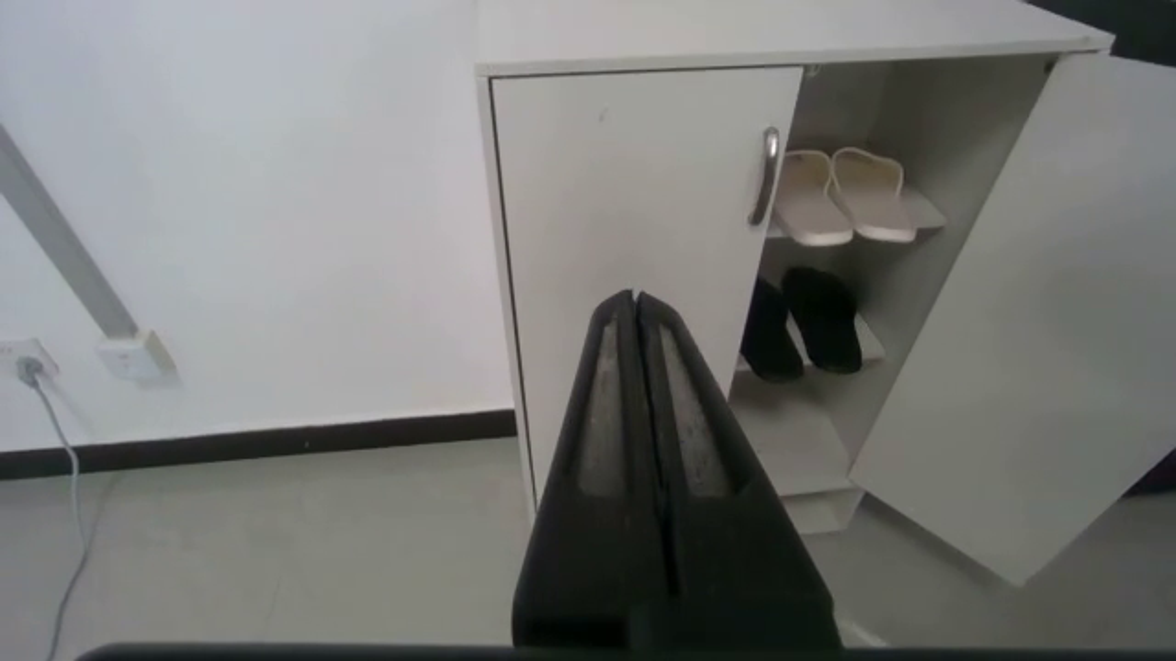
Question: Locate the black slipper in 3D relative to the camera. Output x, y, z in millimeters, where the axes are x right, y up, z backward.
Answer: (323, 43, -819)

Question: Please provide the camera-relative position of the metal handle as an (x, y, z) triple in millimeters, using the convention x right, y up, z backward.
Answer: (150, 146, -476)

